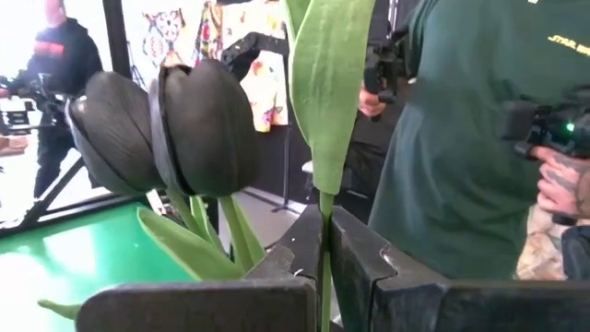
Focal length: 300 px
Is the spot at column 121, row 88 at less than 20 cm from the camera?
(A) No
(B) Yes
B
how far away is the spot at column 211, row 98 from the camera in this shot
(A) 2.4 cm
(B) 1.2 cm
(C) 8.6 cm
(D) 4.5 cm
C
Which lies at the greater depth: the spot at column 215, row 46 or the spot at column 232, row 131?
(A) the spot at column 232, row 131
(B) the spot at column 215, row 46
B
